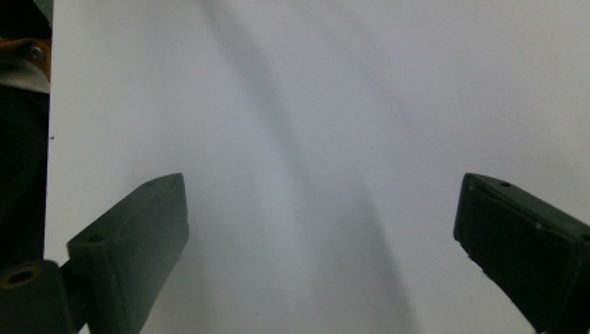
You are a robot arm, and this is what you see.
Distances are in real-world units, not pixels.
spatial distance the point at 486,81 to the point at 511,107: 0.8in
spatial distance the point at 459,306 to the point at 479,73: 5.2in
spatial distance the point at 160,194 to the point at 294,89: 4.7in
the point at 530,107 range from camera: 6.7in
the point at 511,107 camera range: 6.7in
